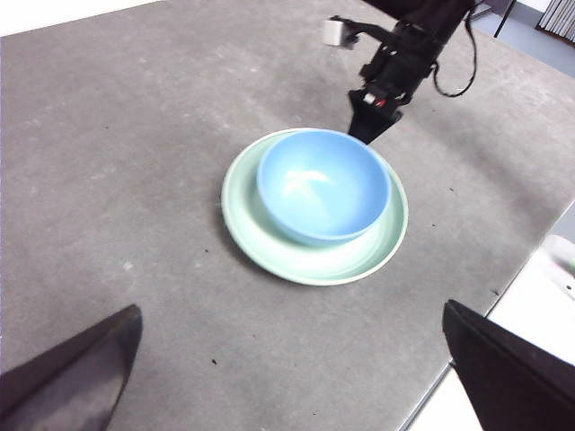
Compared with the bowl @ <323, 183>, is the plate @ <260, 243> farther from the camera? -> nope
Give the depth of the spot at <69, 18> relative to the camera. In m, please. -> It's roughly 0.699 meters from the lens.
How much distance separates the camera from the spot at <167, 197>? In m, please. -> Its depth is about 0.486 meters.
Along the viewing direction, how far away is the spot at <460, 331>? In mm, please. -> Close to 107 millimeters.
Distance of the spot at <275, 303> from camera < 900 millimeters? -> yep
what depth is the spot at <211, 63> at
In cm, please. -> The camera is 68.2 centimeters from the spot at <211, 63>.
